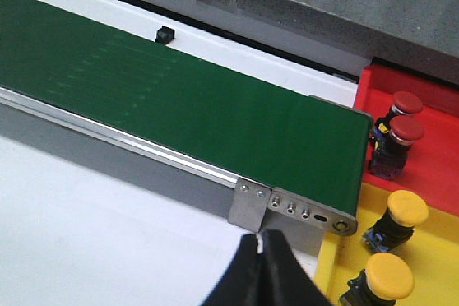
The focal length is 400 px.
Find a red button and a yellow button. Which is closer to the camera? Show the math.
Red button: at (406, 101), depth ≈ 47.9 cm
Yellow button: at (388, 274), depth ≈ 31.0 cm
Depths: 31.0 < 47.9
Answer: yellow button
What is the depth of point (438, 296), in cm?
39.2
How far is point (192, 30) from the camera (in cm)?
65.3
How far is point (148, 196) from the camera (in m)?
0.413
